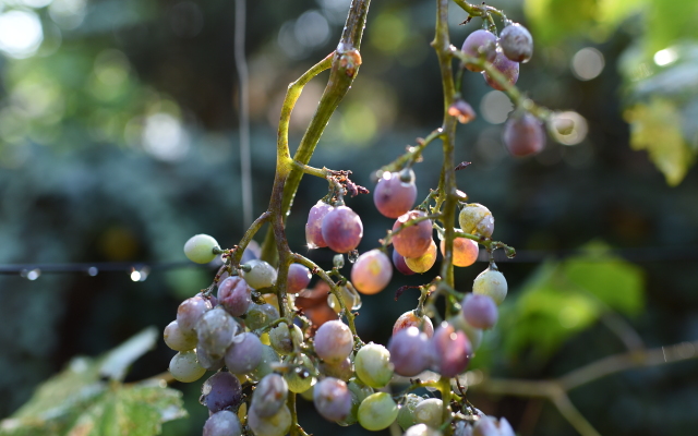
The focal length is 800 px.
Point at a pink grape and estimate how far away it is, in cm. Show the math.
Position in the image: (412, 234)
Opposite edges: (407, 256), (418, 210)
Size in the image = √((418 − 407)² + (256 − 210)²) = 47 px
True size ≈ 1.4 cm
Depth = focal length × true size ÷ size in the image = 800 × 1.4 ÷ 47 = 23.8 cm
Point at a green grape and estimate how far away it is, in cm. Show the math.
Position in the image: (373, 365)
Opposite edges: (366, 344), (381, 387)
Size in the image = √((381 − 366)² + (387 − 344)²) = 46 px
True size ≈ 1.3 cm
Depth = focal length × true size ÷ size in the image = 800 × 1.3 ÷ 46 = 22.6 cm
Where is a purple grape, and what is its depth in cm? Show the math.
Position in the image: (449, 351)
Opposite edges: (446, 323), (453, 376)
Size in the image = √((453 − 446)² + (376 − 323)²) = 53 px
True size ≈ 1.4 cm
Depth = focal length × true size ÷ size in the image = 800 × 1.4 ÷ 53 = 21.1 cm
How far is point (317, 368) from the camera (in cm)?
24.9
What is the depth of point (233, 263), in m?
0.252
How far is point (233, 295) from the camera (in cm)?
24.2
